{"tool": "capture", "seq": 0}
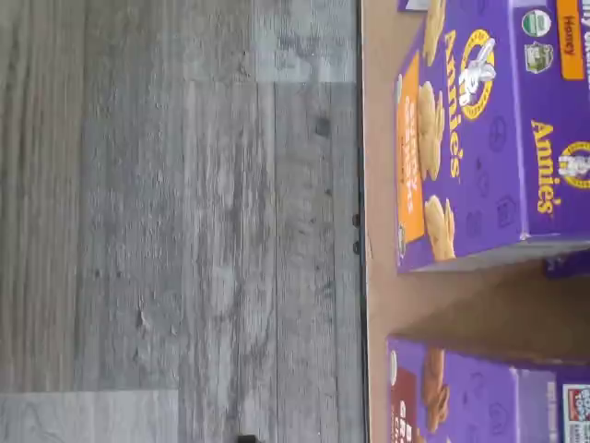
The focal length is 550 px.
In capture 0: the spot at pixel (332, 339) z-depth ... 0.440m
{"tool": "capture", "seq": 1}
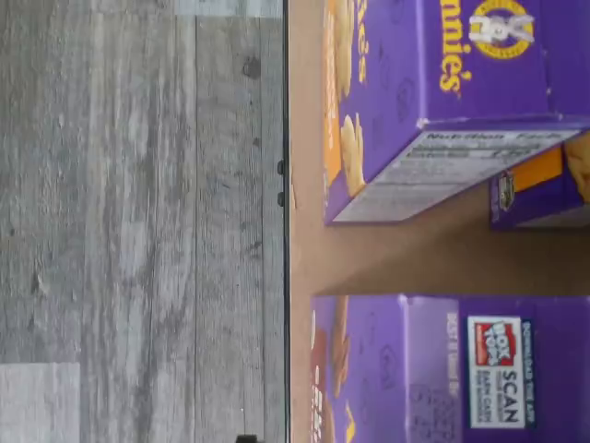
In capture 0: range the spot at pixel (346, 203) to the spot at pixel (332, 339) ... 0.109m
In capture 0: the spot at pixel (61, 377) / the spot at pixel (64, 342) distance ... 0.027m
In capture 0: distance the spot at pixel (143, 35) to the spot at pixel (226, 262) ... 0.201m
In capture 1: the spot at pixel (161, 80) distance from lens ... 0.404m
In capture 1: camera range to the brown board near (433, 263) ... 0.335m
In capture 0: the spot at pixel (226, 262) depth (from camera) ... 0.445m
